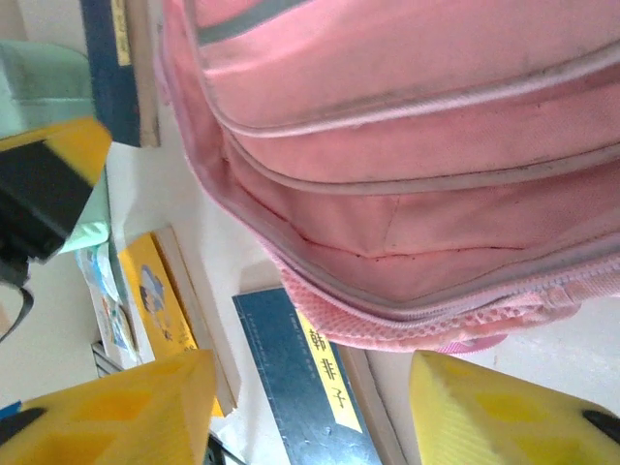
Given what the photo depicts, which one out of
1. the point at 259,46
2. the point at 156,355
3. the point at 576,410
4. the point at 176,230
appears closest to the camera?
the point at 576,410

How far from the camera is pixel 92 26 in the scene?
0.40 m

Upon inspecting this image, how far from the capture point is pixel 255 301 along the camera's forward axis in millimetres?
321

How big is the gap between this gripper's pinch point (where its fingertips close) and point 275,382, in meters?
0.26

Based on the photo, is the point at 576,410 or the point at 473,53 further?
the point at 473,53

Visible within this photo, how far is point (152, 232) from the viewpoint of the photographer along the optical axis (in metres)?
0.40

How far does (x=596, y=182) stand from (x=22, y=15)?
0.74 meters

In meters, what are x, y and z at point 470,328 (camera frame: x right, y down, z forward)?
(0.060, 0.036, 0.141)

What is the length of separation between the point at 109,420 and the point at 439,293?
120 millimetres

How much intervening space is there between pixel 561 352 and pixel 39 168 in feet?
0.93

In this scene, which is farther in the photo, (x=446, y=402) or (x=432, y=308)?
(x=432, y=308)

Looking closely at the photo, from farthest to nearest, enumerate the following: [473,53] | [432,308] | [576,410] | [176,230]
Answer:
[176,230], [432,308], [473,53], [576,410]

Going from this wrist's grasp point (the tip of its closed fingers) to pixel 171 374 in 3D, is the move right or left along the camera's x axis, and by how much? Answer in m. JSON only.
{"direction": "left", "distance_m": 0.029}

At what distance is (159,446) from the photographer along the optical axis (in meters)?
0.06

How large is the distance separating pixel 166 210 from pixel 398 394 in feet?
0.96

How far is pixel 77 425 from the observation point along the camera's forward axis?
2.36 inches

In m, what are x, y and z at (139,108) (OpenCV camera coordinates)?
(-0.162, -0.120, 0.364)

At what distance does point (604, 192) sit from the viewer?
0.383 feet

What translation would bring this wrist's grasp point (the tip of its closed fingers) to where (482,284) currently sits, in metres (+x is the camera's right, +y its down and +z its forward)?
(0.059, -0.016, 0.037)

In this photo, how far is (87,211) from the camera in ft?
1.62

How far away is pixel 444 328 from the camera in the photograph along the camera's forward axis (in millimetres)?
147

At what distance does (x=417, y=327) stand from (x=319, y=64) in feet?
0.38

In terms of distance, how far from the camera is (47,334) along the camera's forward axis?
67.6cm

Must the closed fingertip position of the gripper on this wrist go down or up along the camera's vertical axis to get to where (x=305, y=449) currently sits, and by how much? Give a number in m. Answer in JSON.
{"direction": "down", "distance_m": 0.153}

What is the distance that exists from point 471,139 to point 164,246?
34.1 cm

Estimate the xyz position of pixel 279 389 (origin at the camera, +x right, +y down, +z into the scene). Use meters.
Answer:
(-0.025, 0.136, 0.327)
